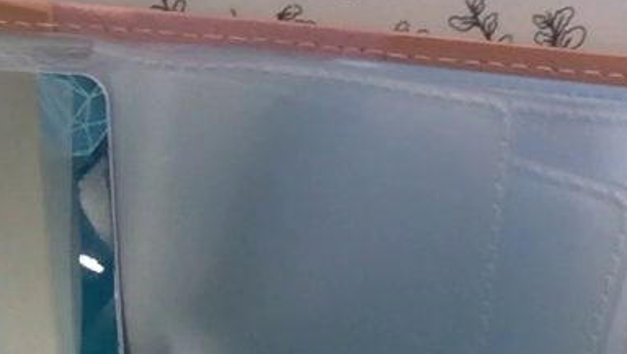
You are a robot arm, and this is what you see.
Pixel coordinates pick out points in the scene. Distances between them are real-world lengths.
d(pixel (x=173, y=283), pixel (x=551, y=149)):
4.9 cm
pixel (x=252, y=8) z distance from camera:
9.3 cm
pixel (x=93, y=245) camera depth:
9.2 cm
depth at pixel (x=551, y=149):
8.0 cm
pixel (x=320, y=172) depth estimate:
8.4 cm
